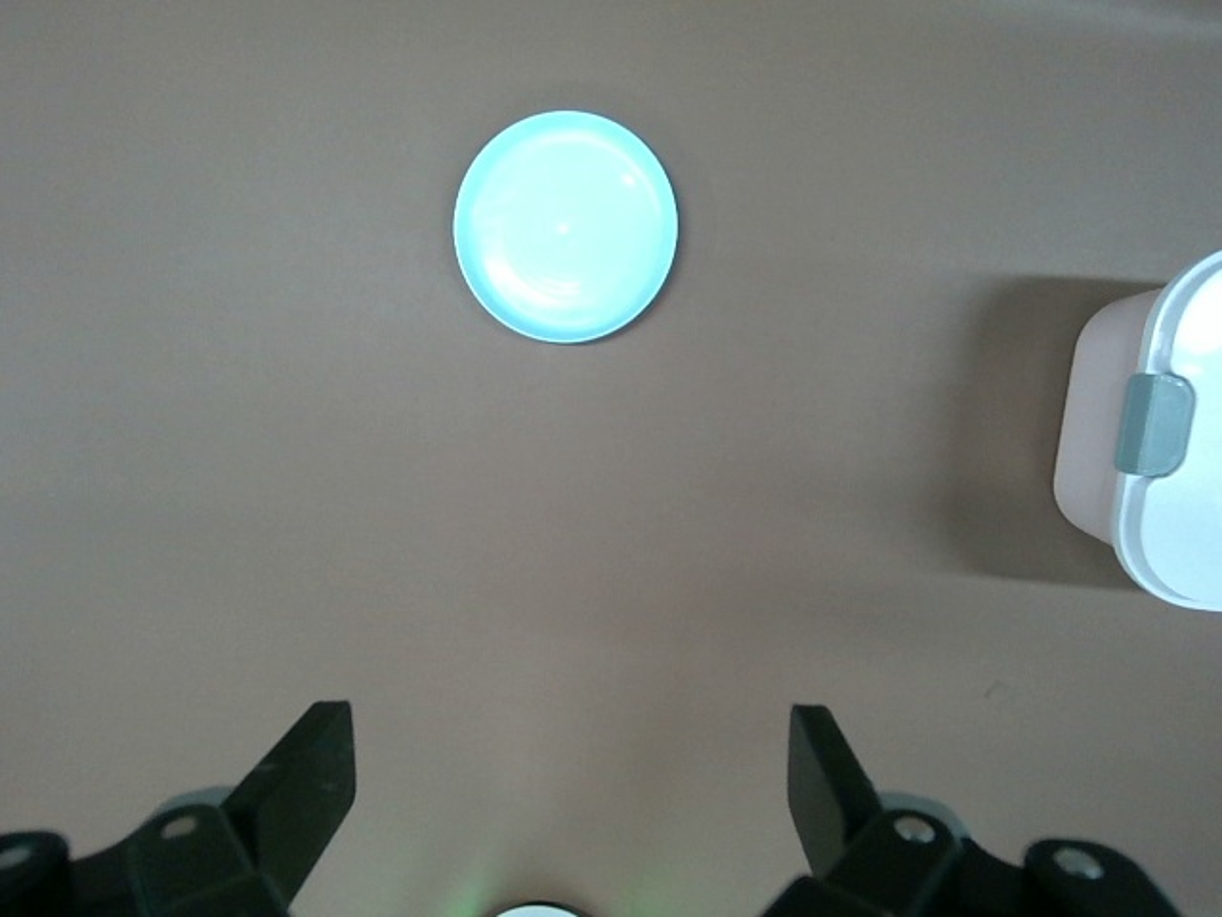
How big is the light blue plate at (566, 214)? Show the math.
Real size ≈ 18.6 cm
Edges: (566, 111), (566, 342)
Apparent size = 342 − 111 = 231 px
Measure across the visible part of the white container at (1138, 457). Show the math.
Real size ≈ 20.4 cm
Edges: (1137, 297), (1137, 583)
Apparent size = 583 − 297 = 286 px
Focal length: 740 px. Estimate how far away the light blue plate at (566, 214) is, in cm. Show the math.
Depth = focal length × real size ÷ apparent size = 740 × 18.6 ÷ 231 = 59.6 cm
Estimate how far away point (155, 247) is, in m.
0.646
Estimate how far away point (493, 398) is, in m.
0.648
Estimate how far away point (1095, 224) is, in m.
0.601
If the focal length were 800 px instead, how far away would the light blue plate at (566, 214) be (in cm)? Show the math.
Depth = focal length × real size ÷ apparent size = 800 × 18.6 ÷ 231 = 64.4 cm
